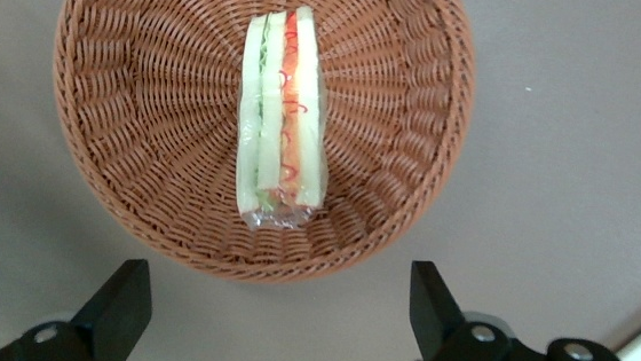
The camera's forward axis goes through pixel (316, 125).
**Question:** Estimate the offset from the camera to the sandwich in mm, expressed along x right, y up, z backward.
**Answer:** -20, 3, -271

